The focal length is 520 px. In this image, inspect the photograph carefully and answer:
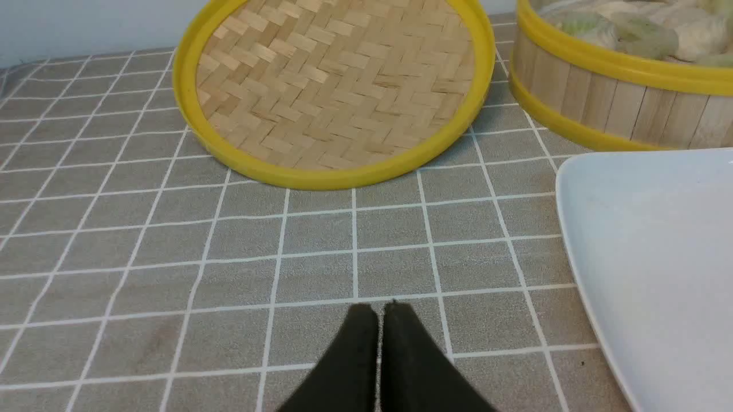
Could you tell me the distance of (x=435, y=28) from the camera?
1.441 feet

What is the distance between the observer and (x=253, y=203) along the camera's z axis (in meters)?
0.357

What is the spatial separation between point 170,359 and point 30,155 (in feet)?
0.841

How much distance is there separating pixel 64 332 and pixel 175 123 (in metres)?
0.212

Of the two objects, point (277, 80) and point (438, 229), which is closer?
point (438, 229)

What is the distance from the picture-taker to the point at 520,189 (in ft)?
1.149

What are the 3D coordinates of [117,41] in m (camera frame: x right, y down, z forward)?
(-0.271, -0.184, 0.560)

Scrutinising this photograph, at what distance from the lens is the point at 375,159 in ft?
1.219

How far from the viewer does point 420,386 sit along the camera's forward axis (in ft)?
0.263

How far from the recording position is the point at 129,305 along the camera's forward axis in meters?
0.296

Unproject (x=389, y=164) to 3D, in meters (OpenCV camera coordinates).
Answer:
(0.015, -0.033, 0.360)

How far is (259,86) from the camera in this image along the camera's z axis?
0.410 meters

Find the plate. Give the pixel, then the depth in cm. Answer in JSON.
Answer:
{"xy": [659, 257], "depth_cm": 28.9}

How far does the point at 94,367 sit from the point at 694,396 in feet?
0.936

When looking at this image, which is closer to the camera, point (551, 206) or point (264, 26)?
point (551, 206)

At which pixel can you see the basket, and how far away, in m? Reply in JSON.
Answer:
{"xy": [607, 103], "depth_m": 0.350}

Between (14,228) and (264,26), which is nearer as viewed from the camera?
(14,228)

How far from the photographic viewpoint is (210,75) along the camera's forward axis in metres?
0.406

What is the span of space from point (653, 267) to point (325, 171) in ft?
0.691
